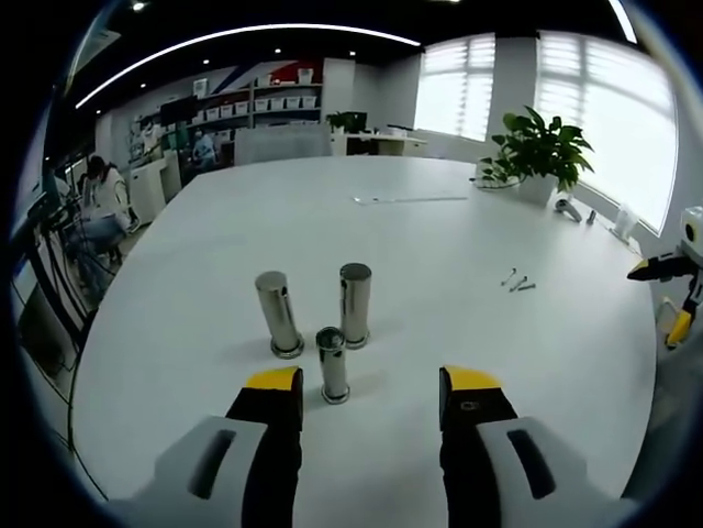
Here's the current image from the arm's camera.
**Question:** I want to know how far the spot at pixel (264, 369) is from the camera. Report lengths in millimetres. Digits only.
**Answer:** 146

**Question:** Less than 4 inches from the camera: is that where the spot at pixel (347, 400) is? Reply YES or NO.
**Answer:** NO

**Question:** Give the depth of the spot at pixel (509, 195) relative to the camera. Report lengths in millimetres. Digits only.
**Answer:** 664

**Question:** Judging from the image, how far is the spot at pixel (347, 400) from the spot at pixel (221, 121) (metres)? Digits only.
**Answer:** 5.177

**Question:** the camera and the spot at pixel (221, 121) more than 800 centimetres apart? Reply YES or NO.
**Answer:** NO

